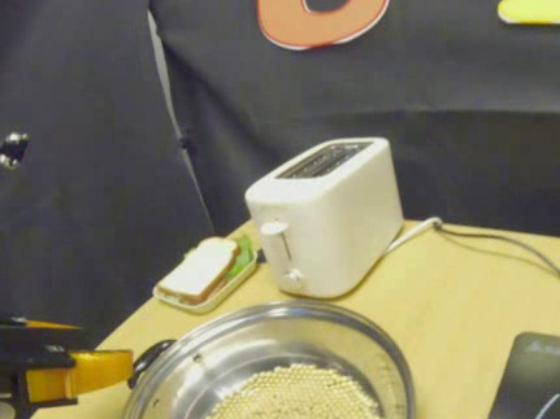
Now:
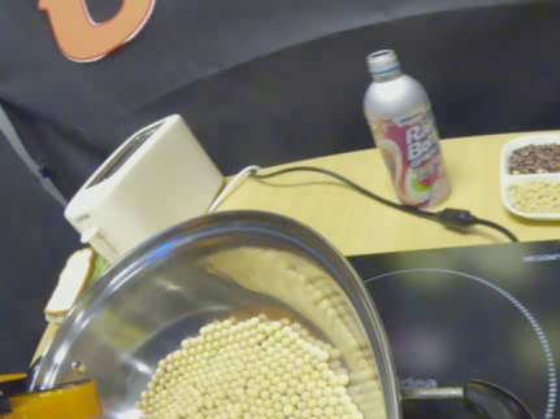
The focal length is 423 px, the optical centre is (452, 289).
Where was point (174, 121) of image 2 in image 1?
[382, 145]
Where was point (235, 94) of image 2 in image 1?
[436, 138]
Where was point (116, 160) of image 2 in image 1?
[307, 162]
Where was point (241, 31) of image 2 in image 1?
[470, 82]
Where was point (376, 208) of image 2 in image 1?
out of view
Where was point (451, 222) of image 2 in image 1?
out of view
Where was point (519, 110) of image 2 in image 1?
out of view
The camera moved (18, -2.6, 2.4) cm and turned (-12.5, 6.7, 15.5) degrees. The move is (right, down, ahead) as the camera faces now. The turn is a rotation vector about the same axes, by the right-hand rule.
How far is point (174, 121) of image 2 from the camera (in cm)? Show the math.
Match in image 1: (382, 145)
Lens distortion: too large to triangulate
Depth ≈ 50.5 cm
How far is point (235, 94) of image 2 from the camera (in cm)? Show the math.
Match in image 1: (436, 138)
Lens distortion: too large to triangulate
Depth ≈ 59.1 cm
